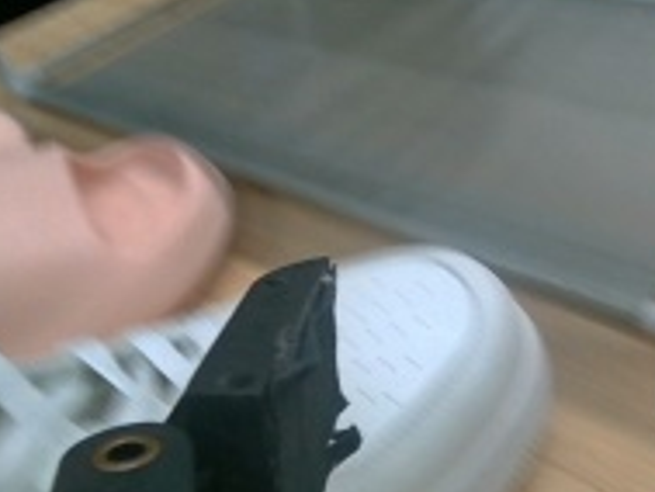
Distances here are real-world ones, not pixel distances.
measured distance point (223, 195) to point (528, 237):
13.5 centimeters.
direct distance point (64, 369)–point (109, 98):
33.8 centimeters.
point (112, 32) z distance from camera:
58.4 centimeters.
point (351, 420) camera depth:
19.6 centimeters.
